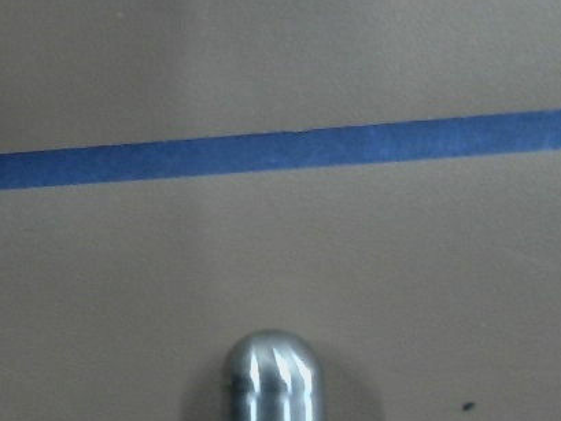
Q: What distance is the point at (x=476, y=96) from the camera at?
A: 16.1 centimeters
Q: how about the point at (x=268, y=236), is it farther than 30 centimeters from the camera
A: no
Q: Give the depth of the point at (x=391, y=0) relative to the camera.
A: 16.1 centimeters
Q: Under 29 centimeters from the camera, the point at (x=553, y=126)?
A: yes
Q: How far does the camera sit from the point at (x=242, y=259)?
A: 16.6 centimeters
